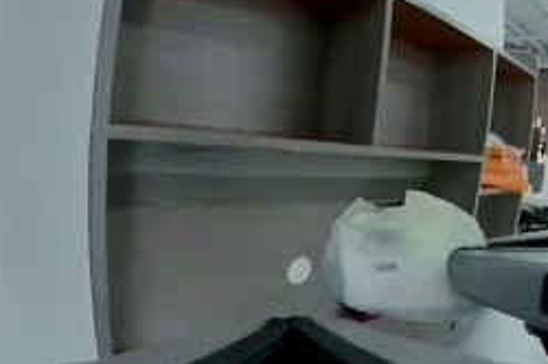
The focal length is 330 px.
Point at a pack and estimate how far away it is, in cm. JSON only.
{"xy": [393, 255], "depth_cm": 18.1}
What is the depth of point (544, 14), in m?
3.264
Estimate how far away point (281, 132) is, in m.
0.491
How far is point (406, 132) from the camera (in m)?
0.652
